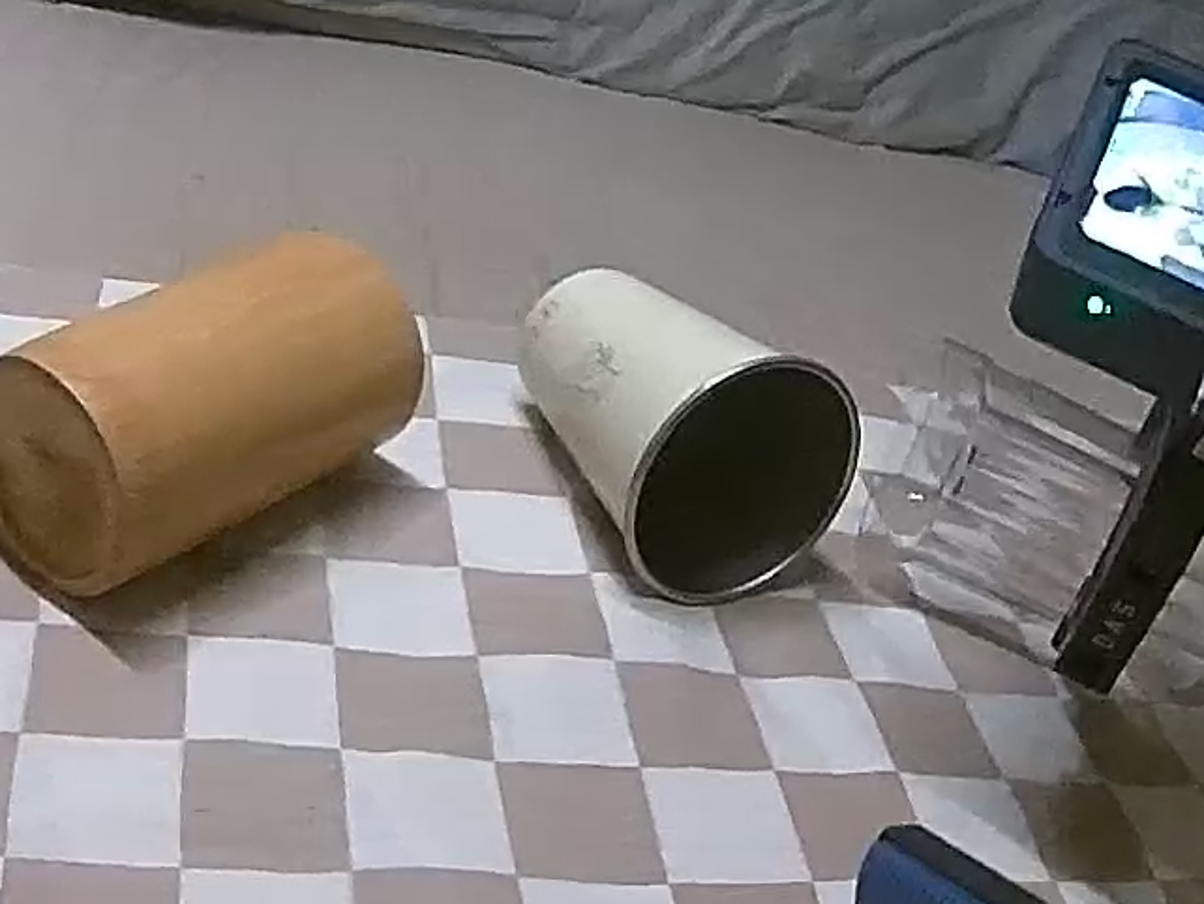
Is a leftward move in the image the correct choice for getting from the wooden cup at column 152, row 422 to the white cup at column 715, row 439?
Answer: no
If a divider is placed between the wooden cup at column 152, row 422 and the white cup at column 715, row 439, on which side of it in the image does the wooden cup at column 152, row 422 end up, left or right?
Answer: left
